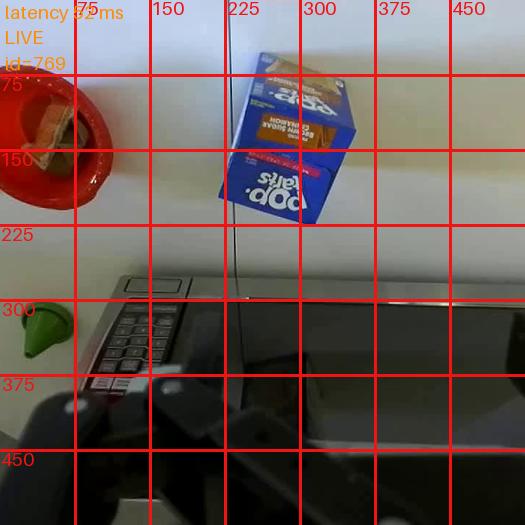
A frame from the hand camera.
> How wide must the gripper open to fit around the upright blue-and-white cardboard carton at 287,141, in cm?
8.8 centimeters, roughly.
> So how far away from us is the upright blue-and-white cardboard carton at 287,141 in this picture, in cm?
Roughly 43.2 centimeters.
